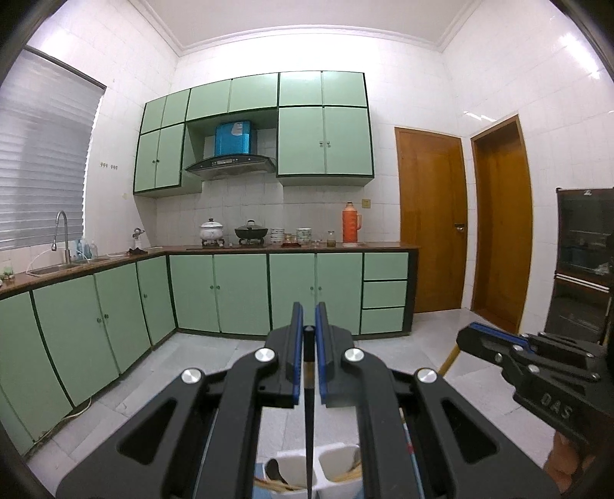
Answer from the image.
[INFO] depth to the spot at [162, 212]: 229 cm
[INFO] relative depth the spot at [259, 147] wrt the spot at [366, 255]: 45 cm
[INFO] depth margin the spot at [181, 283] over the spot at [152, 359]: 47 cm
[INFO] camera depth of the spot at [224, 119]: 183 cm
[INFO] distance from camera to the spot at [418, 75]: 202 cm
